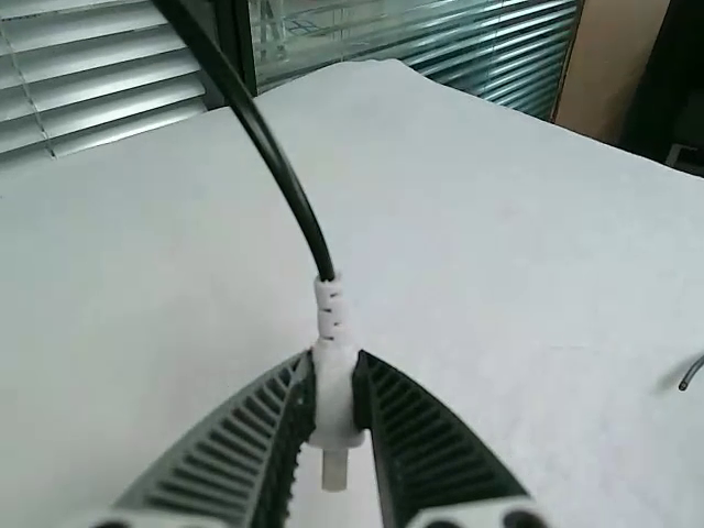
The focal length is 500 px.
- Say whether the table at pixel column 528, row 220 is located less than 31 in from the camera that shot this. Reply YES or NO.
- YES.
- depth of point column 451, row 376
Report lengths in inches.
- Close to 9.5 in.
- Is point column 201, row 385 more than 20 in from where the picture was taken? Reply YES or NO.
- NO.
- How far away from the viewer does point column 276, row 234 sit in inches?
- About 12.9 in.
